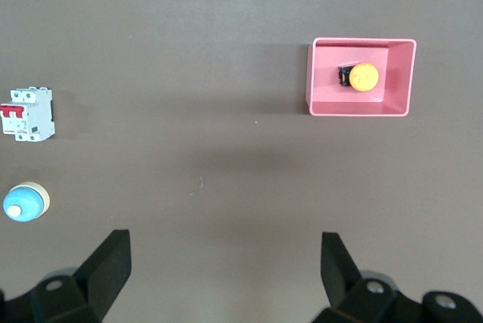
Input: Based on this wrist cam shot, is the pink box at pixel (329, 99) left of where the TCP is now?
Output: no
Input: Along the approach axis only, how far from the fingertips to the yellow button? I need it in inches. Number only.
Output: 11.3
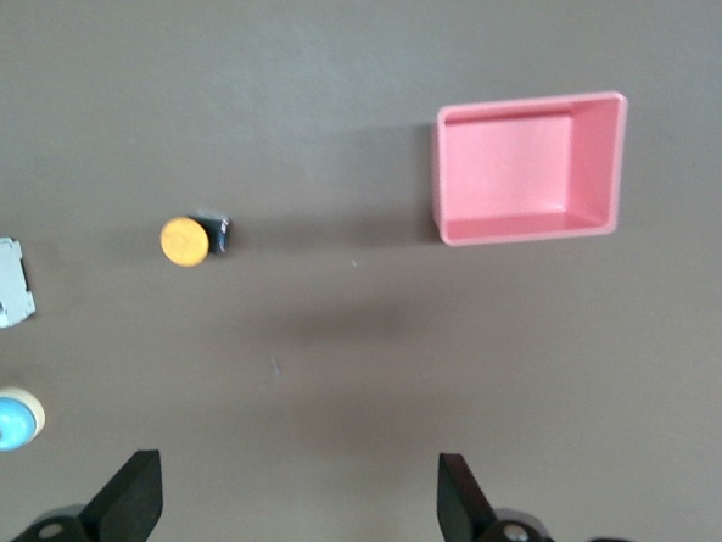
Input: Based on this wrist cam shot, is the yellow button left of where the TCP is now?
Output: yes
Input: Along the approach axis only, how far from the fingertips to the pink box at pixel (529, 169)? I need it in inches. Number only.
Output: 11.6
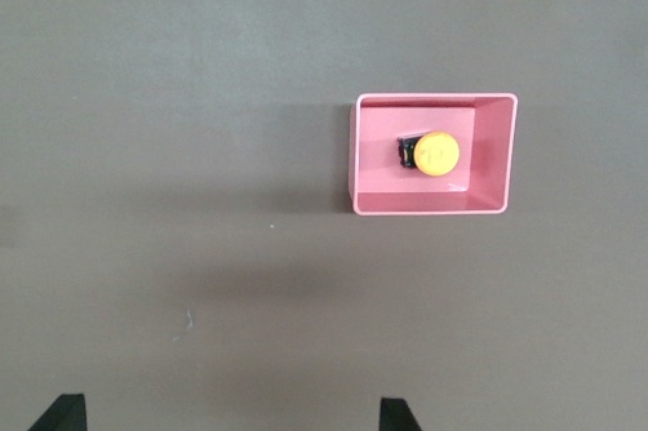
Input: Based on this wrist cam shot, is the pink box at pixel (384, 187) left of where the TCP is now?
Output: no
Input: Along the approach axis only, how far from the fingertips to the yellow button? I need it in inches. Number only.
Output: 11.2
